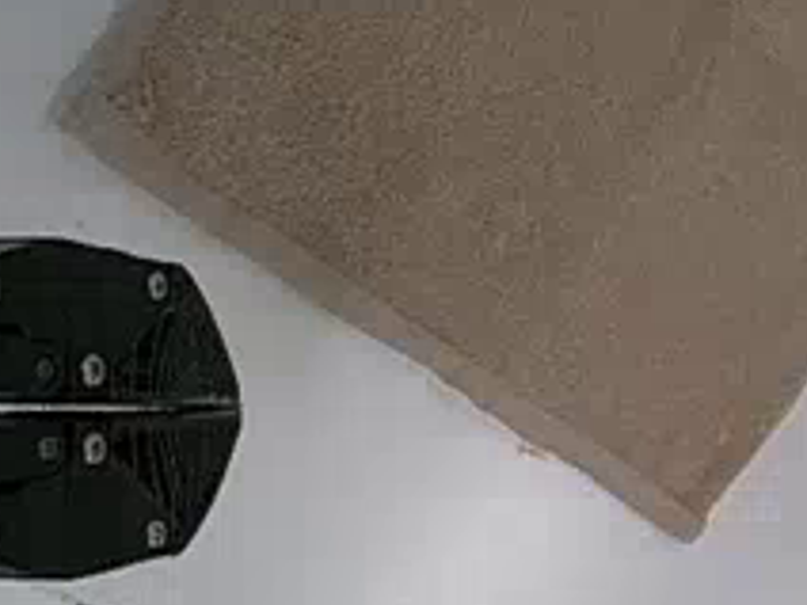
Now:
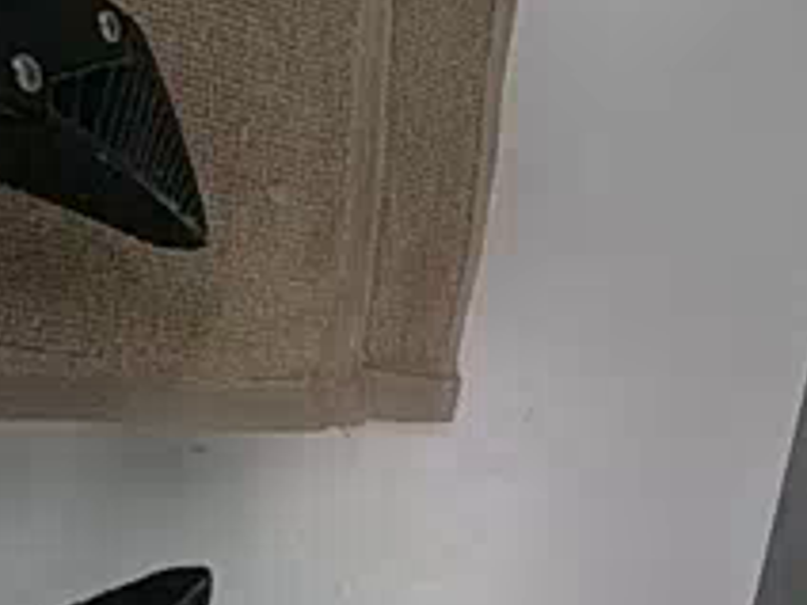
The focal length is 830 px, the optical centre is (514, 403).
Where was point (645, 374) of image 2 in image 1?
out of view
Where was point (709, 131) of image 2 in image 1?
out of view
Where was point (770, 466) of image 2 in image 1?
out of view
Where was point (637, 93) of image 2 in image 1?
out of view
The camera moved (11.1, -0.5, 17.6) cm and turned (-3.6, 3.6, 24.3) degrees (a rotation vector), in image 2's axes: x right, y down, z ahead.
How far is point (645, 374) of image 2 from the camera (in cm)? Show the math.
In image 1: out of view, so can't triangulate
Depth by eye ≈ 32.3 cm
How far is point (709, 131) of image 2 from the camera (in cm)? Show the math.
In image 1: out of view, so can't triangulate
Depth by eye ≈ 32.0 cm
